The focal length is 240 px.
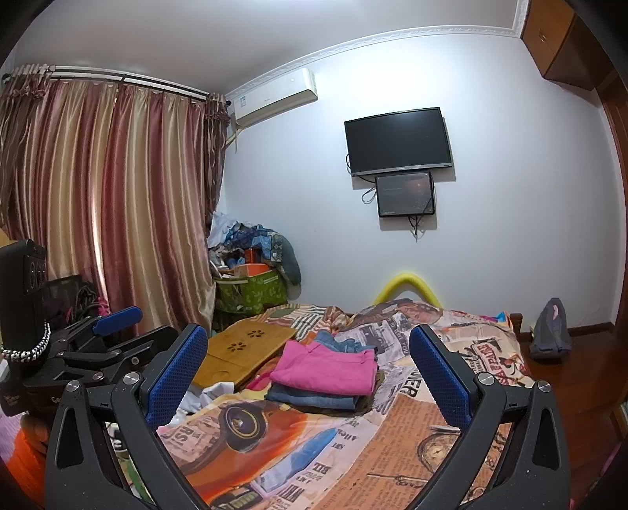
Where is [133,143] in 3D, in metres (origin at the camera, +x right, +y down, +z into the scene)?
(-1.359, -0.912, 1.376)

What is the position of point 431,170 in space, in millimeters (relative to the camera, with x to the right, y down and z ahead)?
(852, -611, 1424)

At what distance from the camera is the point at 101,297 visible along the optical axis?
120.3 centimetres

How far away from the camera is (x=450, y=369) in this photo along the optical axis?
0.075m

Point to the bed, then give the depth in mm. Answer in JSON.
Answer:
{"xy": [412, 443], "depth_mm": 323}

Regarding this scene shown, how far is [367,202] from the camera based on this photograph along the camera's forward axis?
1.697 meters

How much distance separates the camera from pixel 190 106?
1.868 meters

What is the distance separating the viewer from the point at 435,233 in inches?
58.92

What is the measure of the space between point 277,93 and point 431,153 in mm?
1362

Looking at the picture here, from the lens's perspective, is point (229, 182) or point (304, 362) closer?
point (304, 362)

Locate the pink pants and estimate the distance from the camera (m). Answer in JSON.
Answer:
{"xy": [326, 367], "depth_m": 0.556}

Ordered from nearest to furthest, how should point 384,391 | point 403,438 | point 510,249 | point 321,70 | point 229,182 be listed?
point 403,438
point 384,391
point 510,249
point 321,70
point 229,182

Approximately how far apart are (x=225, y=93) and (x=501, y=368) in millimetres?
3022

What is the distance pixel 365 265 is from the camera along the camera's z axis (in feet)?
5.865

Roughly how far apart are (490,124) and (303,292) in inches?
80.01

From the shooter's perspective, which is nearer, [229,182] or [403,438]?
[403,438]

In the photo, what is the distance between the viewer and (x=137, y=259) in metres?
1.420

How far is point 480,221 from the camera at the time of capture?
4.322ft

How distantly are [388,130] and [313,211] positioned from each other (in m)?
0.864
